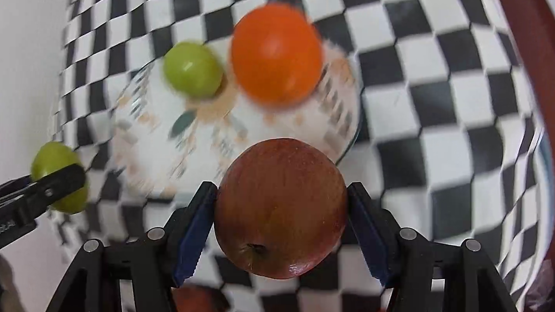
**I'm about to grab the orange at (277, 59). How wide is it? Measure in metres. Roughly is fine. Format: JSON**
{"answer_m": 0.07}

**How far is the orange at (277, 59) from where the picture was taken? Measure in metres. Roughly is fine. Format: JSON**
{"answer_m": 0.16}

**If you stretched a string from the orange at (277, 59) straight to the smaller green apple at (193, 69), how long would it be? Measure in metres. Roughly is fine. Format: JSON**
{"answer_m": 0.08}

